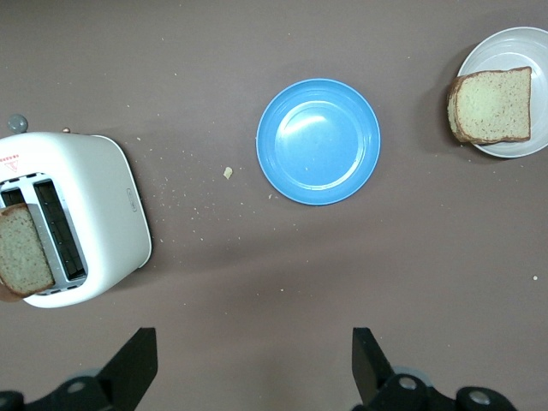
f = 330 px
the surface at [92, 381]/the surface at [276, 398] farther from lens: the surface at [276, 398]
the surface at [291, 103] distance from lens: 52.7 centimeters
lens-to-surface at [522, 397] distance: 62.0 centimeters
